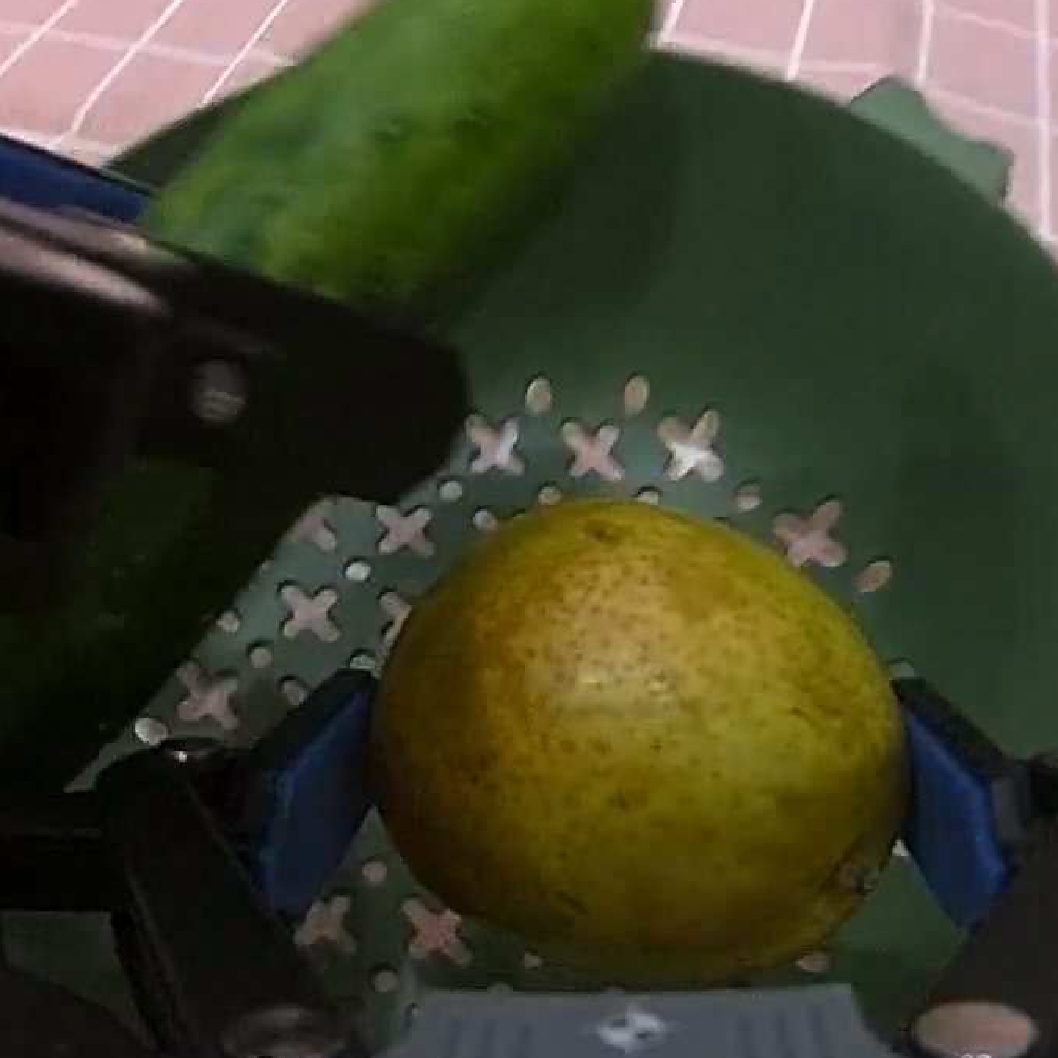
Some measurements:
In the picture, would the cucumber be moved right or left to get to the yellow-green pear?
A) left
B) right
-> B
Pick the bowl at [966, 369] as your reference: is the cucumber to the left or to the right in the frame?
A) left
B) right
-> A
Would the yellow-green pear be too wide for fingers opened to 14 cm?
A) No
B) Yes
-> A
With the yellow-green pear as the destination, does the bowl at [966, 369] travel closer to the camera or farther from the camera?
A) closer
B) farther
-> A
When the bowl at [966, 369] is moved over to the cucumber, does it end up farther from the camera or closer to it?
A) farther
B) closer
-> B
